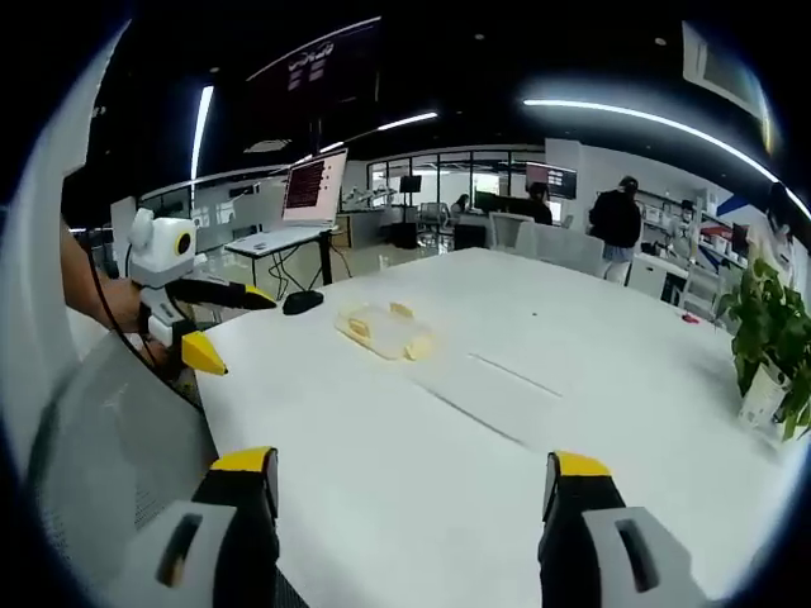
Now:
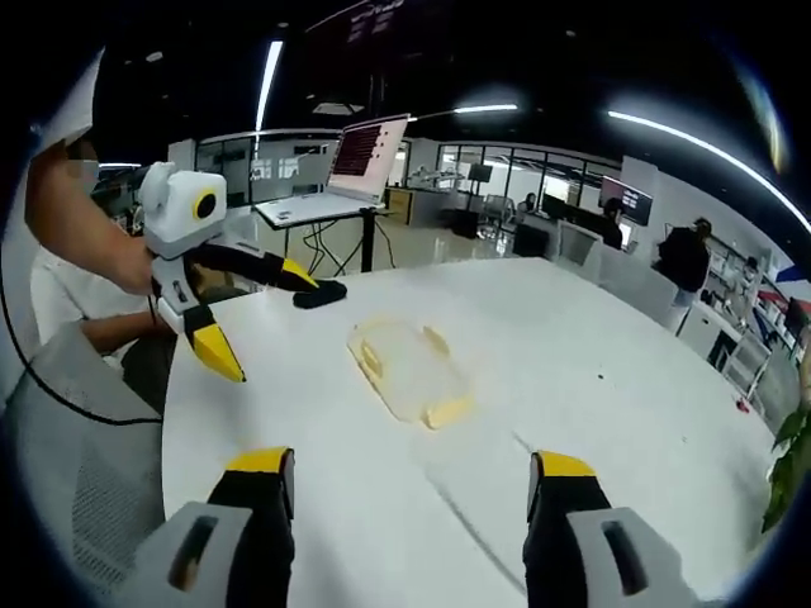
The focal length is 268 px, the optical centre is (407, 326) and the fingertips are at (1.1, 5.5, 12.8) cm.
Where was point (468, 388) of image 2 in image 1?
[433, 334]
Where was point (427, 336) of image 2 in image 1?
[394, 309]
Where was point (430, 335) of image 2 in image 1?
[396, 308]
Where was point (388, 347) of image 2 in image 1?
[368, 319]
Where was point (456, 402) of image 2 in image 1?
[426, 343]
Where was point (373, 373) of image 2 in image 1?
[361, 336]
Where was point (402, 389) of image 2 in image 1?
[385, 342]
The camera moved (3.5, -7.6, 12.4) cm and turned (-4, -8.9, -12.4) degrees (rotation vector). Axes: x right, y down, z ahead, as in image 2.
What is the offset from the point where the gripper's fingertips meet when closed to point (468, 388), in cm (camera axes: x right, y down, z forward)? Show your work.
In image 1: (433, 334)
Lens distortion: small
Without the rotation = (433, 334) rotated by (4, 8.9, 12.4) degrees = (475, 325)
Shift in y = 325 - 388 = -63 px
Pixels from centre = 325 - 326 = -1 px
Depth = (focal length * move down - pixels from centre * move ahead) / shift = (268 * (-7.6) - (-1) * 12.4) / (-63) = (-2036.8 - (-12.4)) / (-63) = -2024.4 / (-63) = 32.1 cm
Right of the camera ≈ 7.5 cm
Down from the camera ≈ 7.8 cm
From the fingertips = (right, down, depth) - fingertips = (7.5, 7.8, 32.1) - (1.1, 5.5, 12.8) = (6.4, 2.3, 19.3) cm
Between the fingers? no
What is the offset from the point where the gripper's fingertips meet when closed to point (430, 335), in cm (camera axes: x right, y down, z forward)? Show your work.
In image 1: (396, 308)
Lens distortion: small
Without the rotation = (396, 308) rotated by (4, 8.9, 12.4) degrees = (444, 292)
Shift in y = 292 - 335 = -43 px
Pixels from centre = 292 - 326 = -34 px
Depth = (focal length * move down - pixels from centre * move ahead) / shift = (268 * (-7.6) - (-34) * 12.4) / (-43) = (-2036.8 - (-421.6)) / (-43) = -1615.2 / (-43) = 37.6 cm
Right of the camera = (x - centre x) * depth / focal length = (430 - 407) * 37.6 / 268 = 3.2 cm
Down from the camera = (y - centre y) * depth / focal length = (335 - 326) * 37.6 / 268 = 1.3 cm
From the fingertips = (right, down, depth) - fingertips = (3.2, 1.3, 37.6) - (1.1, 5.5, 12.8) = (2.1, -4.2, 24.8) cm
Between the fingers? no
